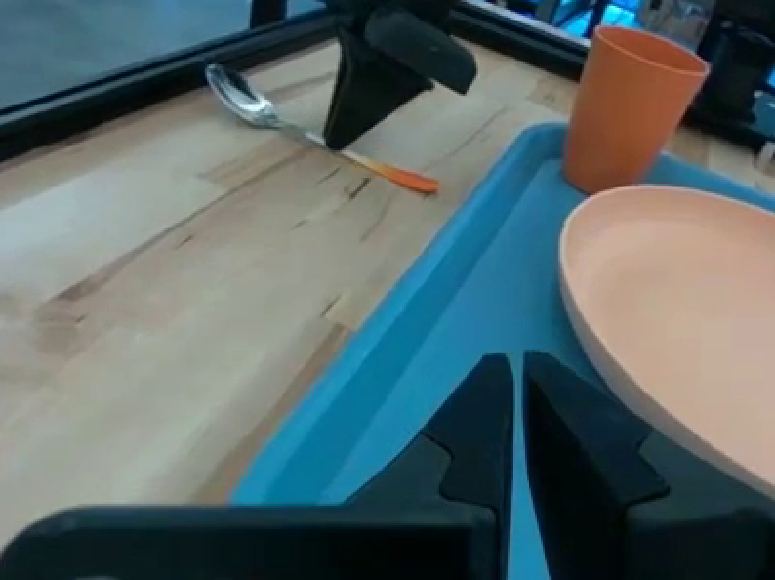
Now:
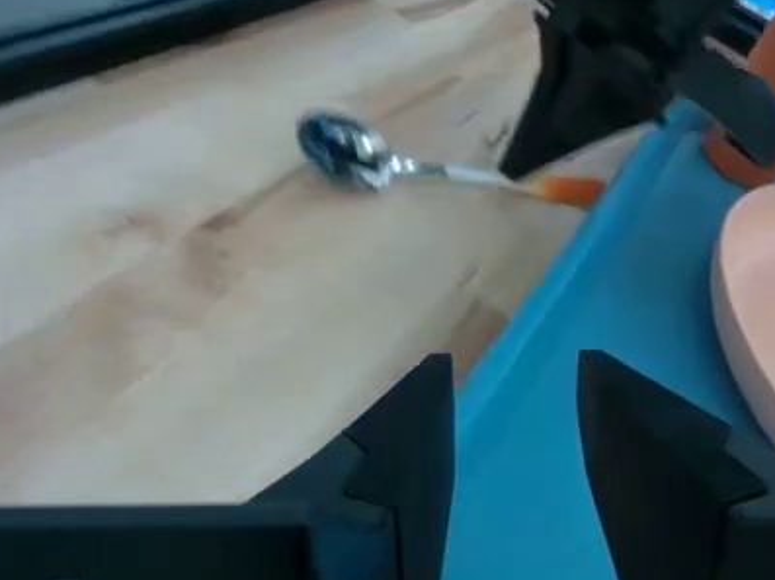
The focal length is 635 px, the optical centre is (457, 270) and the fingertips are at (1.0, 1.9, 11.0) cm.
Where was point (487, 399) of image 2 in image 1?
[322, 413]
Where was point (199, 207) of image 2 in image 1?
[55, 281]
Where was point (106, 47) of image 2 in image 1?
out of view
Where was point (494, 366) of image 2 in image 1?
[334, 380]
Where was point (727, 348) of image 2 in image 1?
[587, 350]
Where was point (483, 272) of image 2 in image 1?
[345, 297]
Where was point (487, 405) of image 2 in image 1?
[322, 418]
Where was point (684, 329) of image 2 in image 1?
[547, 335]
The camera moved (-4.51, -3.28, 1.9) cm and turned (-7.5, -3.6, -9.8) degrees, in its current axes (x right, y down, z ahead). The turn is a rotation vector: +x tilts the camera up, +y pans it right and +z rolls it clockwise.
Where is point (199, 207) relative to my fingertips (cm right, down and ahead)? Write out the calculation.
In image 1: (55, 281)
Lens distortion: small
With the camera's turn undone = (55, 281) rotated by (7.5, 3.6, 9.8) degrees = (115, 135)
Disparity in x = 115 − 199 = -84 px
Pixels from centre = 115 − 457 = -342 px
Depth = (focal length × move right − pixels from centre × move ahead) ÷ disparity = (635 × (-4.51) − (-342) × 1.9) ÷ (-84) = (-2863.85 − (-649.8)) ÷ (-84) = -2214.05 ÷ (-84) = 26.4 cm
Right of the camera = (x − centre x) × depth ÷ focal length = (199 − 457) × 26.4 ÷ 635 = -10.7 cm
Down from the camera = (y − centre y) × depth ÷ focal length = (207 − 270) × 26.4 ÷ 635 = -2.6 cm
From the fingertips = (right, down, depth) − fingertips = (-10.7, -2.6, 26.4) − (1.0, 1.9, 11.0) = (-11.7, -4.5, 15.4) cm
Would the fingertips close on that exact spot? no
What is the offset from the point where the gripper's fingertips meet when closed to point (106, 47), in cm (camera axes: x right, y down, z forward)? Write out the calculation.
In image 1: out of view, so can't triangulate
Depth ≈ 28.1 cm
Right of the camera ≈ -15.7 cm
Down from the camera ≈ -10.0 cm
From the fingertips = (right, down, depth) − fingertips = (-15.7, -10.0, 28.1) − (1.0, 1.9, 11.0) = (-16.7, -11.9, 17.1) cm
Would the fingertips close on that exact spot? no
